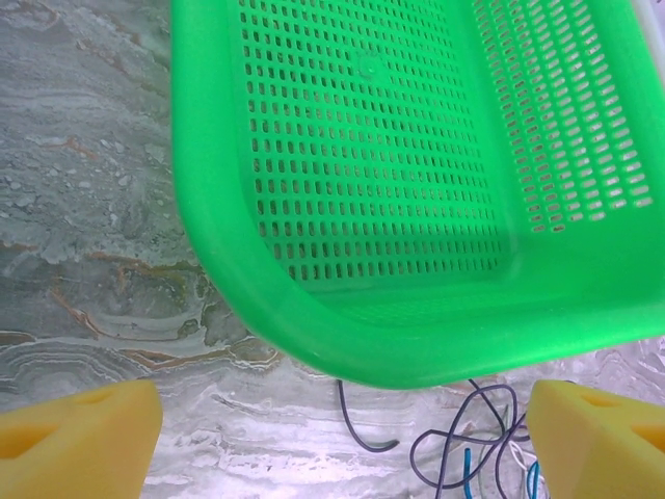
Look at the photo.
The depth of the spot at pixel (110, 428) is 7.5 cm.
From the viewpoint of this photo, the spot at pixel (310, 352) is 10.2 cm away.
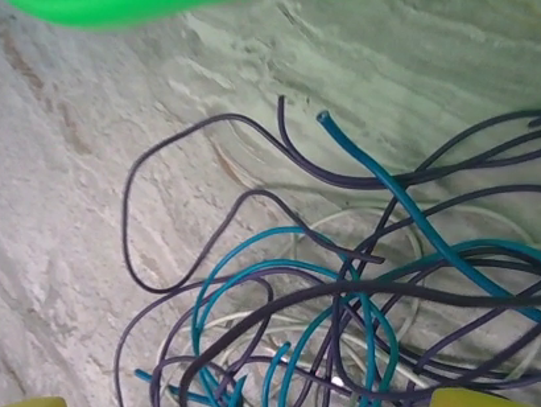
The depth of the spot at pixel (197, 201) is 20.1 cm.
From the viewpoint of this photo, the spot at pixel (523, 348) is 13.4 cm away.
